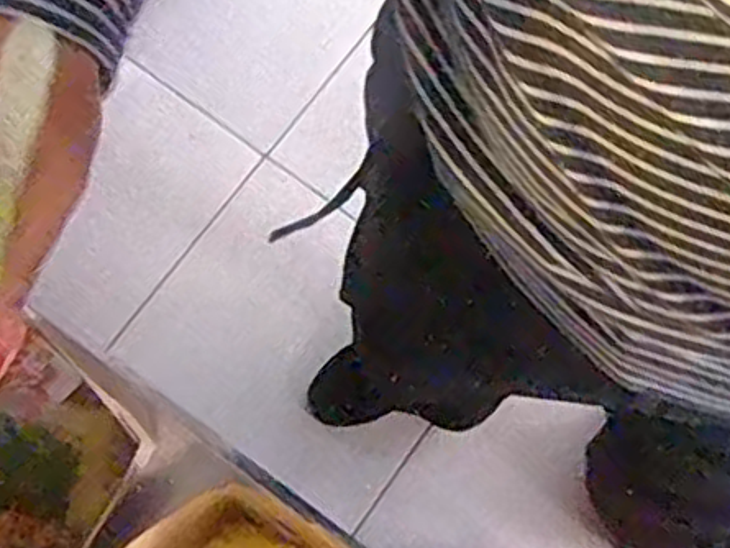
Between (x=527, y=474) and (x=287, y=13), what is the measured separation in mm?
700

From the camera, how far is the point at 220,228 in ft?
4.49

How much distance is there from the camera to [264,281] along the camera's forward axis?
54.31 inches

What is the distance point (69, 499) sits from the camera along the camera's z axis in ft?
1.28

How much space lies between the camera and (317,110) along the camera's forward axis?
1403 millimetres

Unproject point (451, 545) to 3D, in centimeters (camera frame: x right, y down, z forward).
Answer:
(10.9, 34.8, 128.0)

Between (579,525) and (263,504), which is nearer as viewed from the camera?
(263,504)

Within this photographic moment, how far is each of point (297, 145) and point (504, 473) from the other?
1.748 feet

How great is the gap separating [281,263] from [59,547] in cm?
100.1

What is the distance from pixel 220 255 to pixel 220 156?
138 mm

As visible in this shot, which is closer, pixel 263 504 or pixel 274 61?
pixel 263 504

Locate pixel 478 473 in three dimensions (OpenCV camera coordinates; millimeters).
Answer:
(144, 258, 1294)

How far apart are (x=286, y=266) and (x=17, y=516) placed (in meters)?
1.01

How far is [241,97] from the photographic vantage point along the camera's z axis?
1353mm

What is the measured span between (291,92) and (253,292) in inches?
11.40

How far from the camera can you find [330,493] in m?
1.30

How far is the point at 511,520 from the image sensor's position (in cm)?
128.4

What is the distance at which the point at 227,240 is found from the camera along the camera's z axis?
137.0 cm

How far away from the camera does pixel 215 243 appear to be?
1.36 metres

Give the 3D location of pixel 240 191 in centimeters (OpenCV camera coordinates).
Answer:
(-17.8, -11.7, 137.4)
